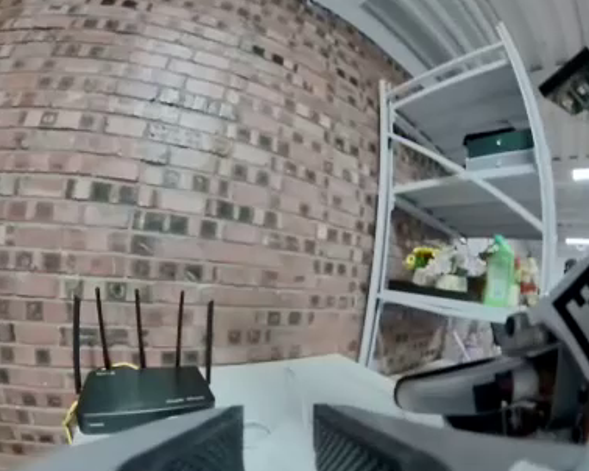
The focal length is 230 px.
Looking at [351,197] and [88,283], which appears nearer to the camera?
[88,283]

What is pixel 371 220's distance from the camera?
957 mm

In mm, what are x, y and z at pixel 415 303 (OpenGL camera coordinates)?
(408, -210, -725)

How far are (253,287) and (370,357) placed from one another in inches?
21.87

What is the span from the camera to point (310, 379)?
0.56 m

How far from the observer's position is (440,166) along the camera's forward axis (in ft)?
4.50

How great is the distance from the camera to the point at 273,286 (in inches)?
27.20

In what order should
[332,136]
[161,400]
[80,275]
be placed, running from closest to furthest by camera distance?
[161,400]
[80,275]
[332,136]

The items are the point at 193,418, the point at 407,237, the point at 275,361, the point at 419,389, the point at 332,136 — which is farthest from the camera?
the point at 407,237

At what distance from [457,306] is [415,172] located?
778 mm

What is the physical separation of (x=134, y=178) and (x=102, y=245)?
7.21 inches

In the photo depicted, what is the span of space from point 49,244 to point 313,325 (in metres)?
0.81

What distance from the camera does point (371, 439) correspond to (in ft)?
0.18

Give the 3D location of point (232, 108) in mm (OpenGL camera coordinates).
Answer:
(-172, 385, -672)

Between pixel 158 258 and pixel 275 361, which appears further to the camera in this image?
pixel 275 361

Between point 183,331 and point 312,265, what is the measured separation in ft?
1.49

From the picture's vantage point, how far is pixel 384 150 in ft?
3.14

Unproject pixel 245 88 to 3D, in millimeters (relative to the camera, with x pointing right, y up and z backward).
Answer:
(-141, 469, -700)

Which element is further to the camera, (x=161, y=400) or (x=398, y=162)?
(x=398, y=162)

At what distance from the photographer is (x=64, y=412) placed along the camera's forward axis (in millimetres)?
314

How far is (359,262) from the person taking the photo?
35.41 inches

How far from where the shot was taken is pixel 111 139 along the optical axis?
1.591 feet

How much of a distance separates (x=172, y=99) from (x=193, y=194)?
0.28 meters
